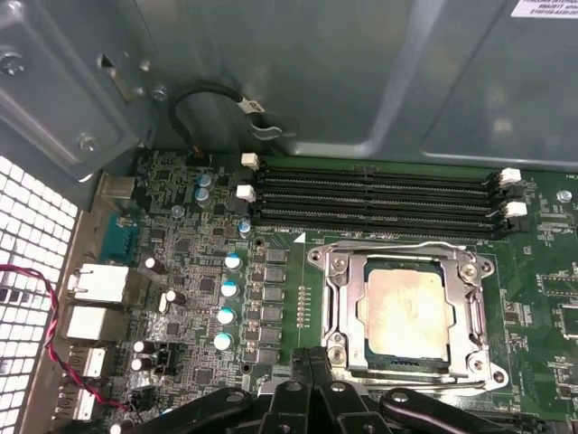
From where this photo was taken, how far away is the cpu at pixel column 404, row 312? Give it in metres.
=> 0.18 metres.
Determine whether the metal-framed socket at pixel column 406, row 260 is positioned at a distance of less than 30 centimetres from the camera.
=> Yes.
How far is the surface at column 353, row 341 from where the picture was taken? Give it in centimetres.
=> 18 centimetres.
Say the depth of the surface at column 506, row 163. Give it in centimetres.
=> 21 centimetres.
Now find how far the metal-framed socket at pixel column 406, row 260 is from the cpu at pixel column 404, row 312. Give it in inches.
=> 1 inch.
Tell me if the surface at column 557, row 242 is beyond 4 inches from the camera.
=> Yes.
